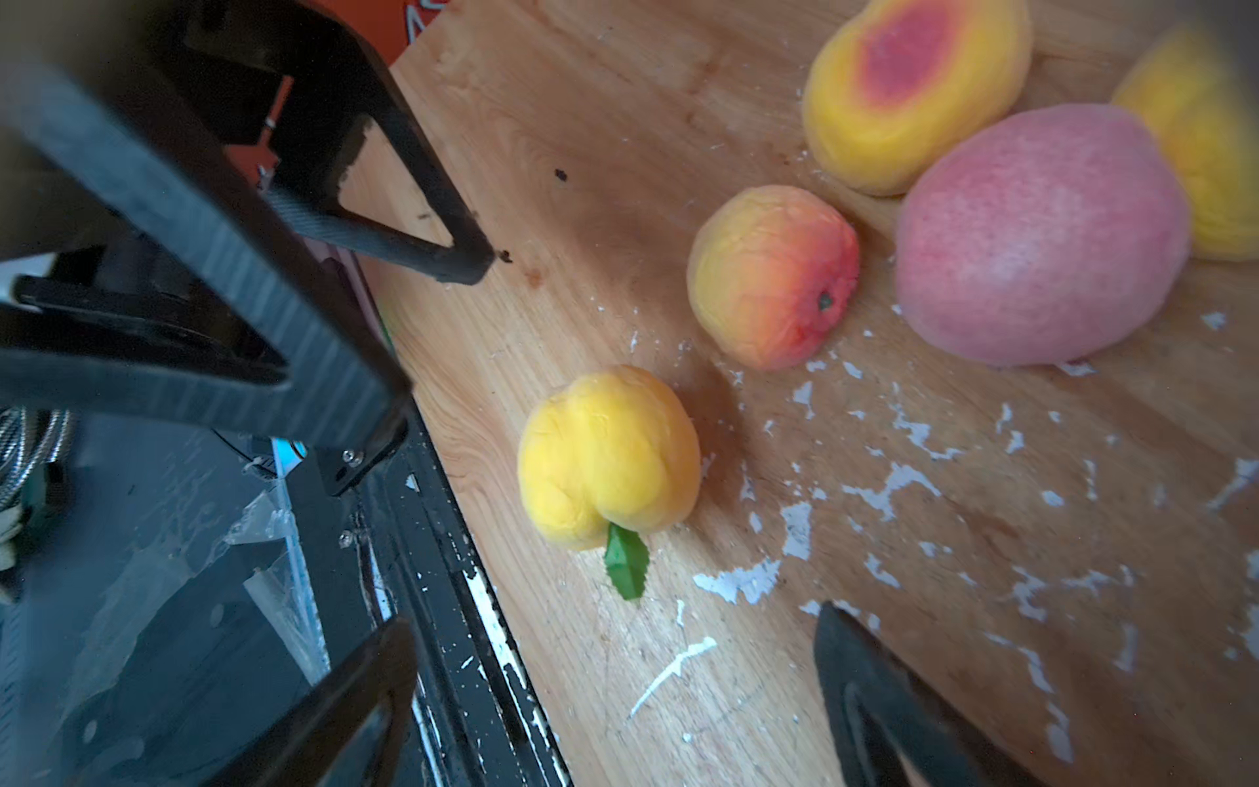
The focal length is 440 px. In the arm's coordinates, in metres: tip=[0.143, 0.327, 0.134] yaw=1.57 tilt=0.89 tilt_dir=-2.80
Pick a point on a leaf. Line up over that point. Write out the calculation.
Leaf: pixel (627, 563)
Spot straight below the gripper: (719, 599)
Error right in the image ≈ -0.025 m
Error up in the image ≈ 0.013 m
Image right, in the arm's axes = (cos(yaw), sin(yaw)) = (cos(1.57), sin(1.57)) = (0.001, 1.000)
Image up, in the arm's axes = (-sin(yaw), cos(yaw)) = (-1.000, 0.001)
Move = error right × image right + error up × image up = -0.025 × (0.001, 1.000) + 0.013 × (-1.000, 0.001) = (-0.013, -0.025) m
New position = tip + move = (0.143, 0.327) + (-0.013, -0.025) = (0.130, 0.302) m
Length of the move = √((-0.013)² + (-0.025)²) = 0.028 m
Lined up before moving (within 0.02 m)? 0.028 ≥ 0.02, so no
